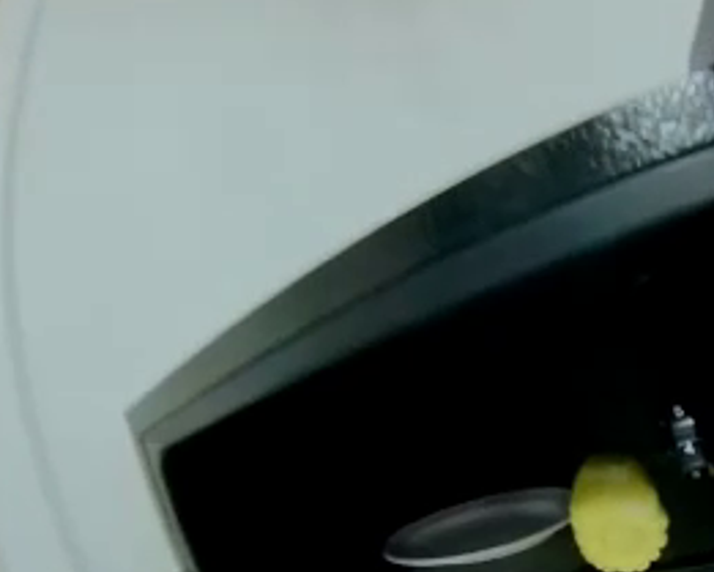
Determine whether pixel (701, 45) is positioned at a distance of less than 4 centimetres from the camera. nope
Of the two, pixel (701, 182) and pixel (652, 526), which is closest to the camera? pixel (701, 182)
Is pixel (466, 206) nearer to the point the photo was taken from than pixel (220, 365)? yep
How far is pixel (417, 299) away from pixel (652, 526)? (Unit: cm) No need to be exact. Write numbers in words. fifteen centimetres
